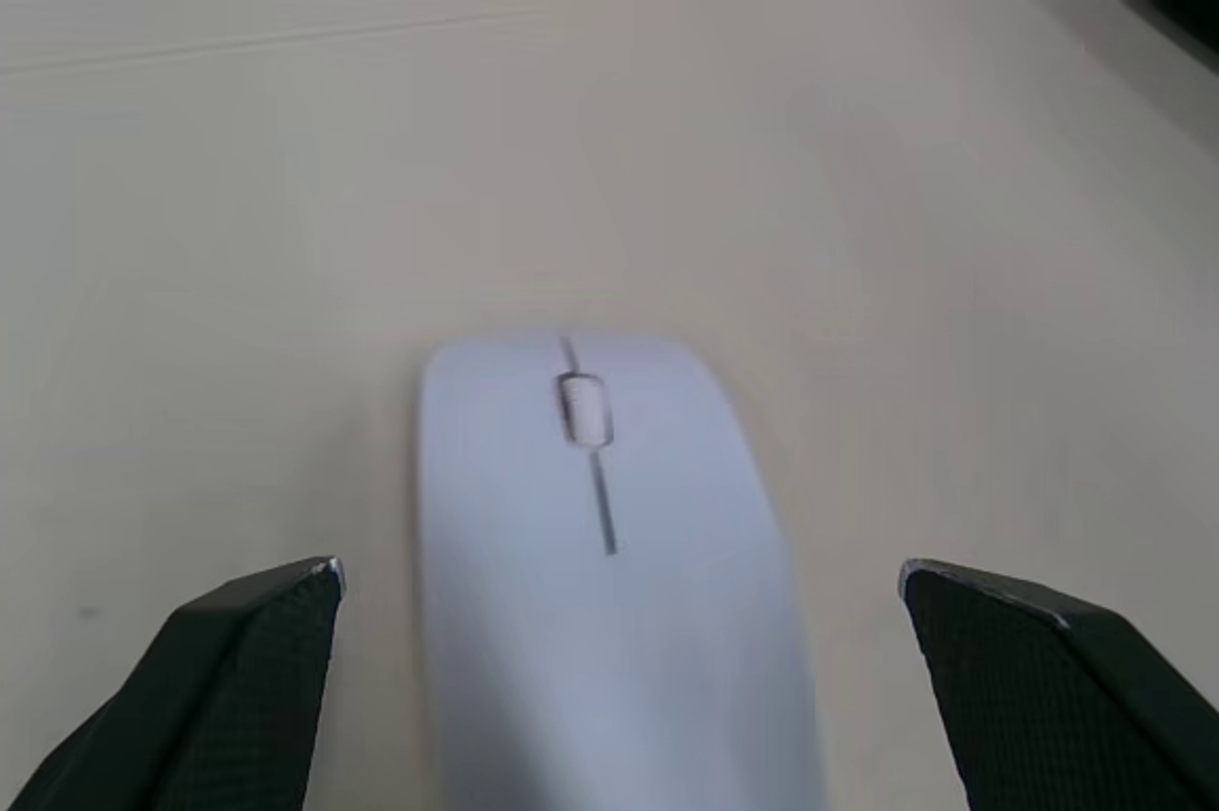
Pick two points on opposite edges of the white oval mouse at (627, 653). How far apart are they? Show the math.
True span ~ 5.5 cm
Endpoints: (430, 675), (802, 635)
Apparent span = sqrt((802 - 430)**2 + (675 - 635)**2) = 374 px
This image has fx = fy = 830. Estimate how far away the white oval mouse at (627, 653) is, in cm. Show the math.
Depth = focal length * true span / apparent span = 830 * 5.5 / 374 = 12.2 cm
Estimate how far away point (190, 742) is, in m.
0.06
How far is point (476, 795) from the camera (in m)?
0.11
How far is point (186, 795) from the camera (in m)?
0.06
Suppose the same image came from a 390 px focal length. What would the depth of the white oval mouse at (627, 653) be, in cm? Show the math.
Depth = focal length * true span / apparent span = 390 * 5.5 / 374 = 5.7 cm
